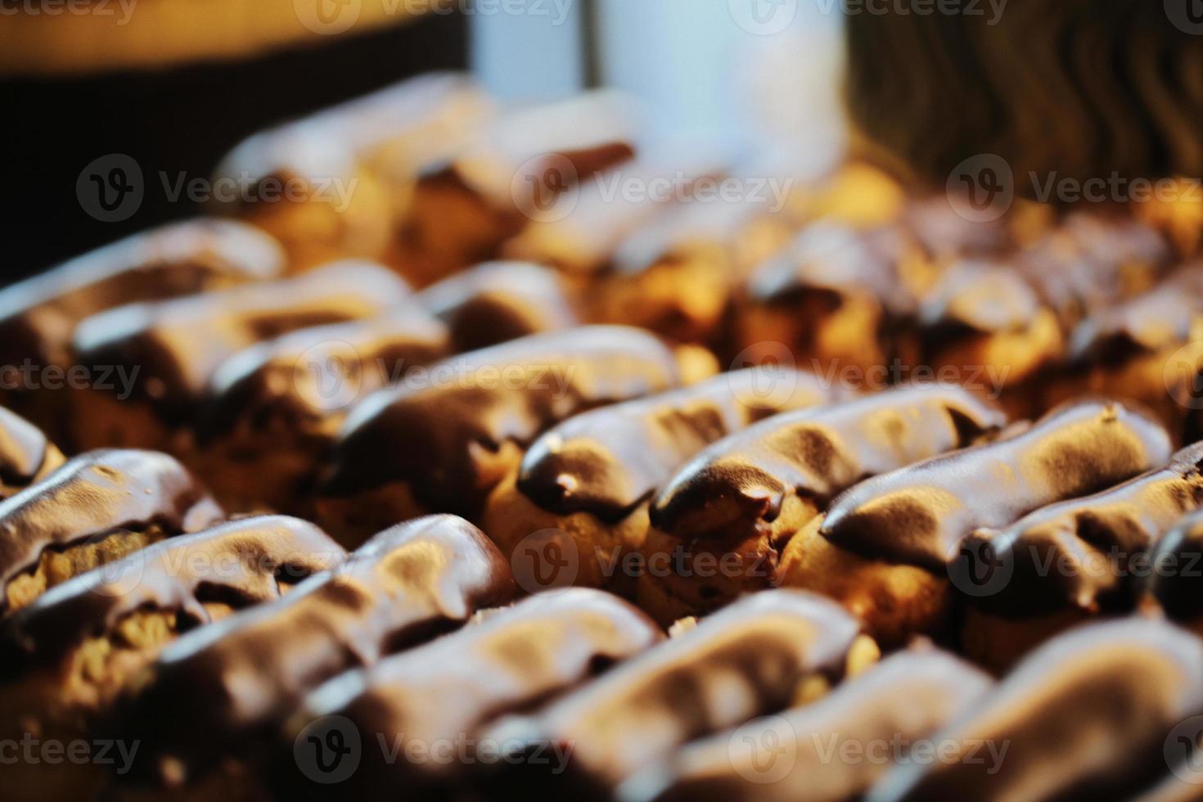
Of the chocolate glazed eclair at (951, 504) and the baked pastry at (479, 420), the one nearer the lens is the chocolate glazed eclair.
